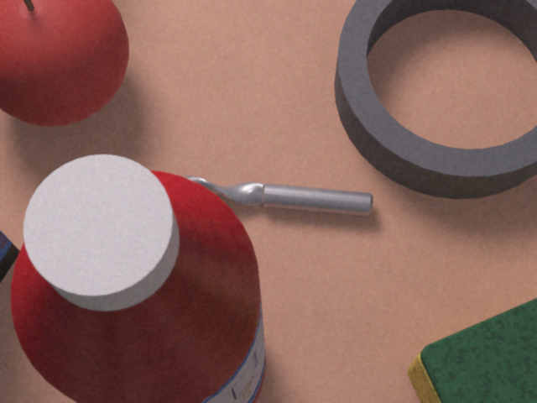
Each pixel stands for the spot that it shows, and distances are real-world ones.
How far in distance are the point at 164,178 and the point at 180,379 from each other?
0.051 m

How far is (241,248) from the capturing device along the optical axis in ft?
0.718

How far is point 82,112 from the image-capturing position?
33.3 cm

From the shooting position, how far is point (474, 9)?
1.226ft

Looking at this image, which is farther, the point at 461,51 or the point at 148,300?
the point at 461,51

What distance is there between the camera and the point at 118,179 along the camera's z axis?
17.9 cm

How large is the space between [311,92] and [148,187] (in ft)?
0.639

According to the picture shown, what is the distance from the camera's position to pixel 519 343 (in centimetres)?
28.8

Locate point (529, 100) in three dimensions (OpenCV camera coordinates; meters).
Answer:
(0.108, -0.042, 0.362)

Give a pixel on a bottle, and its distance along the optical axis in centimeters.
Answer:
(138, 288), 17.5 centimeters

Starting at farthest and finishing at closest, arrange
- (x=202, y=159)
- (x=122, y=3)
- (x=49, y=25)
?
(x=122, y=3), (x=202, y=159), (x=49, y=25)

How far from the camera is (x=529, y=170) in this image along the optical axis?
0.333m

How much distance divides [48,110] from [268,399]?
134 millimetres

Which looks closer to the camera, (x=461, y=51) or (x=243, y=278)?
(x=243, y=278)

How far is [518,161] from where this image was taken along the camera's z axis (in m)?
0.326

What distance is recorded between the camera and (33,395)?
0.322 metres

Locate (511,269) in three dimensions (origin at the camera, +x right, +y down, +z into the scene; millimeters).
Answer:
(93, 26, 337)

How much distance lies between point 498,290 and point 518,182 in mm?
44
